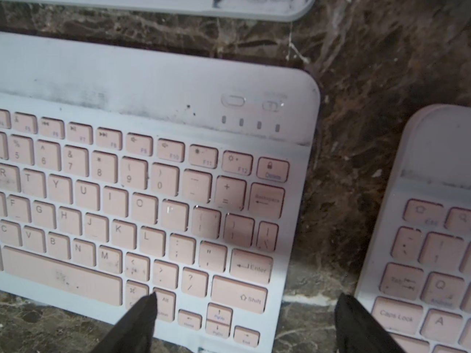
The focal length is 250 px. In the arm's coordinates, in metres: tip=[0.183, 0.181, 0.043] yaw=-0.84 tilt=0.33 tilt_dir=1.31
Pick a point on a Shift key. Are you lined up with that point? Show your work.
Shift key: at (239, 295)
Going straight down, the gripper lands at: (257, 259)
Error right in the image ≈ -0.011 m
Error up in the image ≈ -0.021 m
Image right, in the arm's axes = (cos(yaw), sin(yaw)) = (cos(-0.84), sin(-0.84)) = (0.667, -0.745)
Image up, in the arm's axes = (-sin(yaw), cos(yaw)) = (0.745, 0.667)
Move = error right × image right + error up × image up = -0.011 × (0.667, -0.745) + (-0.021) × (0.745, 0.667) = (-0.023, -0.006) m
Goal = tip + move = (0.183, 0.181) + (-0.023, -0.006) = (0.160, 0.175) m
Distance to move = √((-0.023)² + (-0.006)²) = 0.024 m
Lined up (within 0.02 m)? 0.024 ≥ 0.02, so no
